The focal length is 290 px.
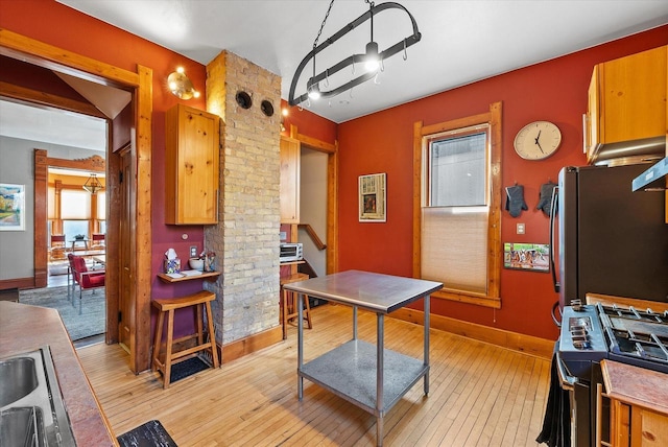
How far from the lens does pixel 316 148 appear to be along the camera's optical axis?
4648 mm

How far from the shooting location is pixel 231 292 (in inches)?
115

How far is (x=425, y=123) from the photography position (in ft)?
12.7

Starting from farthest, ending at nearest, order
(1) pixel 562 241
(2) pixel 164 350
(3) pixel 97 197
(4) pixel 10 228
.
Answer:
(3) pixel 97 197
(4) pixel 10 228
(2) pixel 164 350
(1) pixel 562 241

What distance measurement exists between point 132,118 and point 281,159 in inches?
64.5

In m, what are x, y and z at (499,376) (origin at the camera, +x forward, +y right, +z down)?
(2.64, 1.53, 1.41)

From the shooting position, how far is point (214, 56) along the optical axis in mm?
2973

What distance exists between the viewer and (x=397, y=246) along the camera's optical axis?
165 inches

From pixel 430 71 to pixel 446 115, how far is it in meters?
0.67

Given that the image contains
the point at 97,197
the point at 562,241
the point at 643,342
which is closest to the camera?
the point at 643,342

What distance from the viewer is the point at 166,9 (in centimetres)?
229

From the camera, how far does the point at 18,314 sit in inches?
59.3

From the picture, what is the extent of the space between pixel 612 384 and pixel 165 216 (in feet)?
10.6

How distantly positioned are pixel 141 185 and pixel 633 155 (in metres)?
3.83

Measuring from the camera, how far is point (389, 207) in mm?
4273

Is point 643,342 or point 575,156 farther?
point 575,156

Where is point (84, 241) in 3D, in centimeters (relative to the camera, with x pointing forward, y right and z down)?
(930, -814, 59)

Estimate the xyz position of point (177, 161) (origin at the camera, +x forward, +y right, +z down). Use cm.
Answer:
(267, -146, -58)

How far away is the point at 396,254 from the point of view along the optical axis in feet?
13.8

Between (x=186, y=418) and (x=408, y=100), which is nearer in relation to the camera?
(x=186, y=418)

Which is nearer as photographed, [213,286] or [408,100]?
[213,286]

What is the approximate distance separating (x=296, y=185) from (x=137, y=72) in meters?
2.07

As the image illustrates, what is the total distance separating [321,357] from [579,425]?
74.1 inches
